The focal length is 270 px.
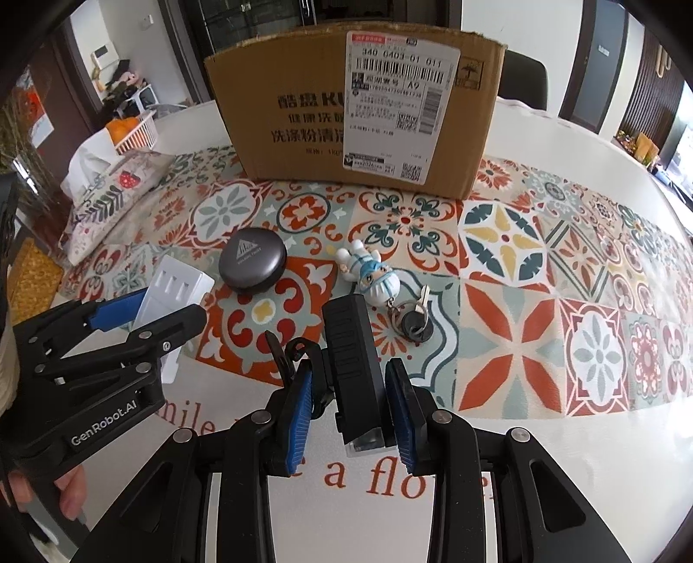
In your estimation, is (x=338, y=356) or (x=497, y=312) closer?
(x=338, y=356)

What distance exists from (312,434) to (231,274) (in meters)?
0.123

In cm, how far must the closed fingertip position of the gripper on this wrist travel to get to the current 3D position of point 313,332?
5.9

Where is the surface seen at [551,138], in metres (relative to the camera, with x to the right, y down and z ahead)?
(0.349, -0.278, 0.302)

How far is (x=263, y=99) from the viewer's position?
6.62 inches

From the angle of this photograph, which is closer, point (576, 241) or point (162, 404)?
point (162, 404)

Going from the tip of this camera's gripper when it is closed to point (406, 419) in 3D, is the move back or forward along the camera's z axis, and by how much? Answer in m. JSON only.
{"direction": "back", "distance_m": 0.053}

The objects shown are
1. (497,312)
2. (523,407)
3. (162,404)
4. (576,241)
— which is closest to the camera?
(162,404)

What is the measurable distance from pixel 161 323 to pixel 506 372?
21.1cm

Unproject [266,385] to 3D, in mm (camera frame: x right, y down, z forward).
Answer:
(-56, 58, 166)

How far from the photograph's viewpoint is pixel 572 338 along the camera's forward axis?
6.19 inches

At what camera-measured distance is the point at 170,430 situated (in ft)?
0.497

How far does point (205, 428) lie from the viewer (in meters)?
0.153

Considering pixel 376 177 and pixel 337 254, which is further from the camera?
pixel 376 177

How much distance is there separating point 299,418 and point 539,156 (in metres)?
0.419

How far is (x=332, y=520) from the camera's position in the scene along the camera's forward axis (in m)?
0.122

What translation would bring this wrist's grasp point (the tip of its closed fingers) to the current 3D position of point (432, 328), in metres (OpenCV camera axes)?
(0.053, -0.017, 0.042)

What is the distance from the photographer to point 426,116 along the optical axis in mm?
157

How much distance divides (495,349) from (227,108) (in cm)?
29.8

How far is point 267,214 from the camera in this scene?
9.36 inches

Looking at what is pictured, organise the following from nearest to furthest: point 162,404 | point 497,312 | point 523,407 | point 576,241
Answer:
point 162,404, point 523,407, point 497,312, point 576,241

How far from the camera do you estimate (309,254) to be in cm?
21.1

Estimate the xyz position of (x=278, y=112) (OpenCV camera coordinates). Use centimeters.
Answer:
(-6.1, -15.7, 18.0)

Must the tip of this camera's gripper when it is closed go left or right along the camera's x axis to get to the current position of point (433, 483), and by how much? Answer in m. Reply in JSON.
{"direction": "right", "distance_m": 0.049}

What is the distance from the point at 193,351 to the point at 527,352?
0.822 feet

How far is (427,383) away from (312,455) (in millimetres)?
85

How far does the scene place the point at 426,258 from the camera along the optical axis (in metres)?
0.201
